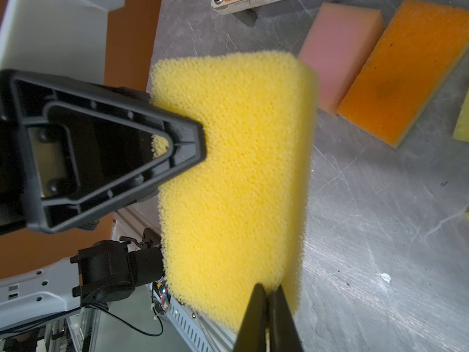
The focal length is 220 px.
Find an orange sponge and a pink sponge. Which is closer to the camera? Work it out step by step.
Orange sponge: at (409, 70), depth ≈ 20.1 cm
Pink sponge: at (337, 56), depth ≈ 23.5 cm
Depths: 20.1 < 23.5
Closer to the camera: orange sponge
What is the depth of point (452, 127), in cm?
19.6
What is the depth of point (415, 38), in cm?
20.0
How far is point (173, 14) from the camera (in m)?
0.54
